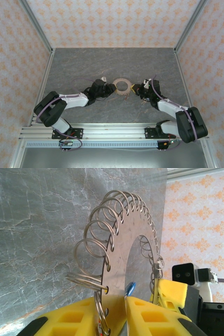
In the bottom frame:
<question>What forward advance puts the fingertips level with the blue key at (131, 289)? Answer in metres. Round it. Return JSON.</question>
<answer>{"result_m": 0.20}</answer>
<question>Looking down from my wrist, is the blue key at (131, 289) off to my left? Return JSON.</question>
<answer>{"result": false}</answer>
